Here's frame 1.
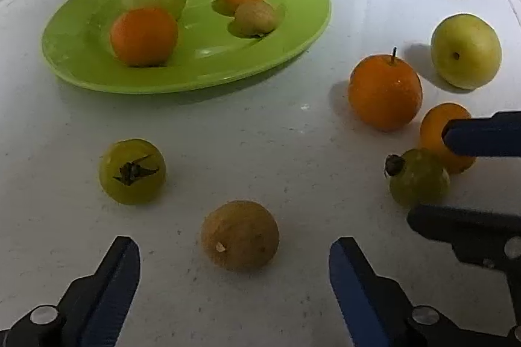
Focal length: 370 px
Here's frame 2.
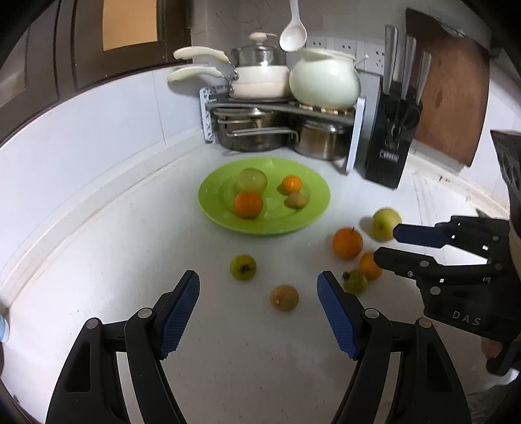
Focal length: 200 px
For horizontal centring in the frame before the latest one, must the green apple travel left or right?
Left
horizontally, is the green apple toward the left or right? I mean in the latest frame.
Right
